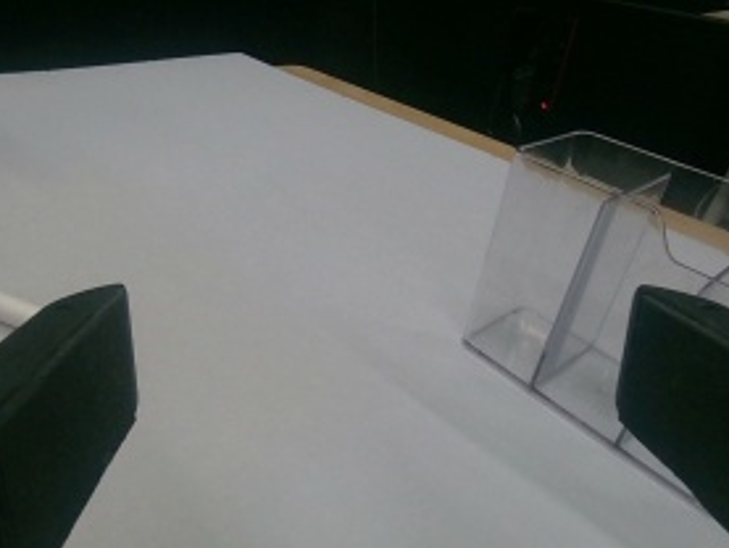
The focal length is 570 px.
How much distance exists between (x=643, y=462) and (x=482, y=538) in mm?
82

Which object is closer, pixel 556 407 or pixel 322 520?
pixel 322 520

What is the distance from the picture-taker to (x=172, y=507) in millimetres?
188

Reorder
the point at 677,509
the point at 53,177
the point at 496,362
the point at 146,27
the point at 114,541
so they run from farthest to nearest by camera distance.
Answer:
1. the point at 146,27
2. the point at 53,177
3. the point at 496,362
4. the point at 677,509
5. the point at 114,541

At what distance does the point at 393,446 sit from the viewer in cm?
22.8

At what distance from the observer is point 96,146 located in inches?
17.15

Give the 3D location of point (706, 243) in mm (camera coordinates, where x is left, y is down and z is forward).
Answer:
(-145, -13, 256)

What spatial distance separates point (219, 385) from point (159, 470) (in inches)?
1.88

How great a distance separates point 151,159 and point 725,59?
168.0 centimetres

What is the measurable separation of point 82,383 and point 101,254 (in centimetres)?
26.4

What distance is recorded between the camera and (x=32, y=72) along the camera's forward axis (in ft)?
1.889

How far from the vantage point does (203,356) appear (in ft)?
0.829

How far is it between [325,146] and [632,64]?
5.512 feet

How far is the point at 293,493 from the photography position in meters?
0.201

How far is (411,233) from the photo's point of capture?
1.269 ft

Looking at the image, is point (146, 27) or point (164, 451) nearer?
point (164, 451)

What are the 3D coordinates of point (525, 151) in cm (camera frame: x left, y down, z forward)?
(-6.4, -4.9, 23.7)

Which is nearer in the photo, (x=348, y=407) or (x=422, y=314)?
(x=348, y=407)

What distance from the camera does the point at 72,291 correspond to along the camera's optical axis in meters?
0.277

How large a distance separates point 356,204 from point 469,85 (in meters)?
1.512

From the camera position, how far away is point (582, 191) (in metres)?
0.222

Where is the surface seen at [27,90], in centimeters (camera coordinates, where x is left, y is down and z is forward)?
(32.5, -17.7, 52.4)

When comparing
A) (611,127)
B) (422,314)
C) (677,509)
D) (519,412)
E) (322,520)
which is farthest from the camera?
(611,127)
